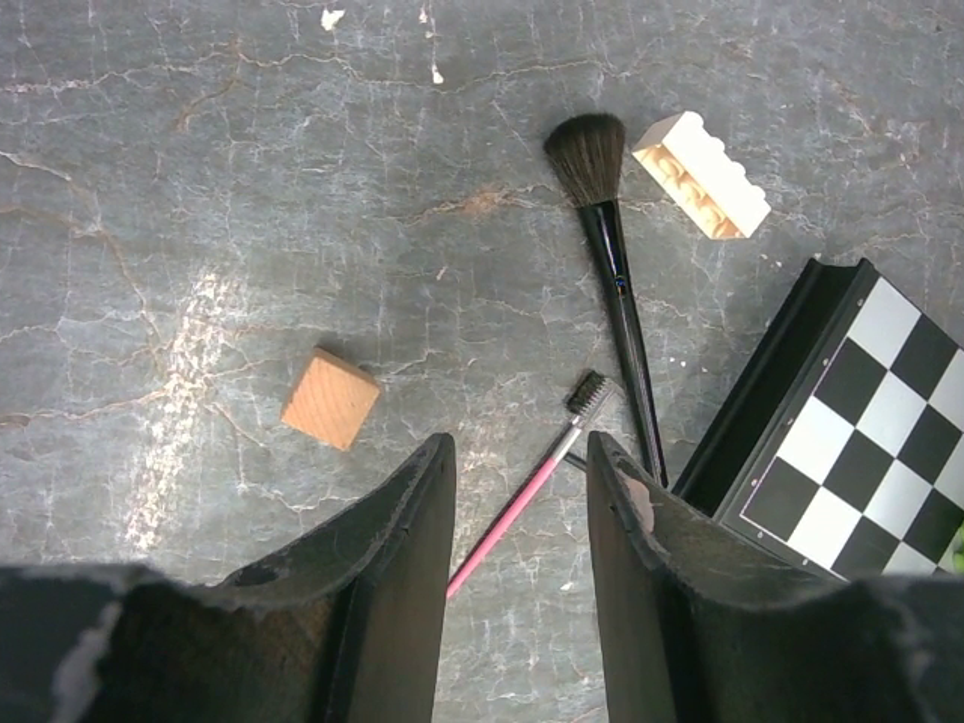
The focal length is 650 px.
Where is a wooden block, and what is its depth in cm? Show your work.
Pixel: (336, 390)
Edges: (313, 436), (350, 365)
Apparent span = sqrt((350 - 313)^2 + (436 - 365)^2) = 80 px
Real span: about 3.2 cm
Depth = focal length * real span / apparent span = 650 * 3.2 / 80 = 26.0 cm
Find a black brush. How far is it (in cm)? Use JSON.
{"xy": [585, 143], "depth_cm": 29.1}
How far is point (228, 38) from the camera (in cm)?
25.7
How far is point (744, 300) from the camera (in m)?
0.350
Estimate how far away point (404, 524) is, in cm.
9.0
